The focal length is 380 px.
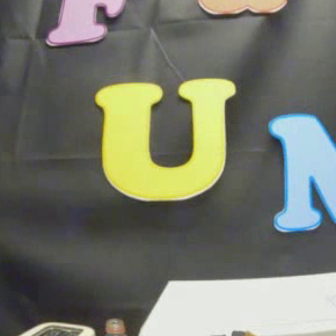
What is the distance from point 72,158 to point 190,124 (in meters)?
0.315

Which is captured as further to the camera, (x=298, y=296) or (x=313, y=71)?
(x=313, y=71)

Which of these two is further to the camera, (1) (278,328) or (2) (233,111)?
(2) (233,111)

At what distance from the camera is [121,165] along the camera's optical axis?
2.975 feet

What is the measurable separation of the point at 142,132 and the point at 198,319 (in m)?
0.548

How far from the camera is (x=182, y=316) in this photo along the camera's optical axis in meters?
0.540

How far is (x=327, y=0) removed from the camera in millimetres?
952

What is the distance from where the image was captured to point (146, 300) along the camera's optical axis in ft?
2.800

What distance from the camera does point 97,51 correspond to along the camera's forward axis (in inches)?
38.82

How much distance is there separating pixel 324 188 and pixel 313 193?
35mm

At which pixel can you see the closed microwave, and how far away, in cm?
(293, 323), 46.4 cm

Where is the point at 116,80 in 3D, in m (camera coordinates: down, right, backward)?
(-0.264, -0.143, -0.961)

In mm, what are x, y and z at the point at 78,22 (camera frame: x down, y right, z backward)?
(-491, -283, -1016)

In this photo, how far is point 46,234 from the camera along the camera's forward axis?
2.907ft

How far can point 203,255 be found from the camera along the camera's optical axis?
0.867 meters

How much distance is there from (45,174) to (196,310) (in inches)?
21.70

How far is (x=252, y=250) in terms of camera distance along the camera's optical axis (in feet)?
2.822

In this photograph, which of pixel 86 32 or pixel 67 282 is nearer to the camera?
pixel 67 282
